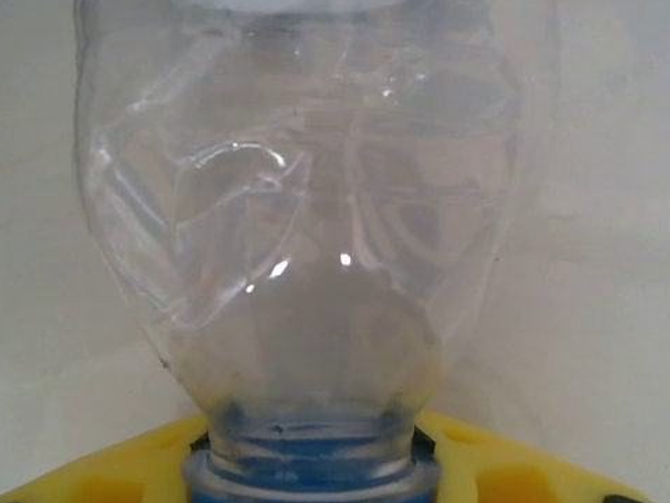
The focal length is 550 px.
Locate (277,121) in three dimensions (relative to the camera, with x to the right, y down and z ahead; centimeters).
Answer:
(-1.1, -2.6, 10.6)

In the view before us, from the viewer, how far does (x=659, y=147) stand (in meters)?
0.103

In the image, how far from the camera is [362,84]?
0.352 feet

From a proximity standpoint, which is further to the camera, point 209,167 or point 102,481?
point 209,167

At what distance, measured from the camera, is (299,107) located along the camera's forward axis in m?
0.107

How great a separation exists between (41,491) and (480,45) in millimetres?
104

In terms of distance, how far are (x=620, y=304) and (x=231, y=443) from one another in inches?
2.89

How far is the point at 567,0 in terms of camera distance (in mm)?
107

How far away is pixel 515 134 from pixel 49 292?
94mm

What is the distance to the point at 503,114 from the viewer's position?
10.5 cm

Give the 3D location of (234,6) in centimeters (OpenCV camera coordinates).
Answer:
(-2.1, -5.0, 10.9)

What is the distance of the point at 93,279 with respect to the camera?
103 millimetres

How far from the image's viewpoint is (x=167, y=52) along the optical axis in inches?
4.31

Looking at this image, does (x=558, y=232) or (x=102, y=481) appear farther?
(x=558, y=232)

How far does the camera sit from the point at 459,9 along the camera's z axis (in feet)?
0.356

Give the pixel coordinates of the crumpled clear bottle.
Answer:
[303, 185]

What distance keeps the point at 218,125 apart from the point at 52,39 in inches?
1.62
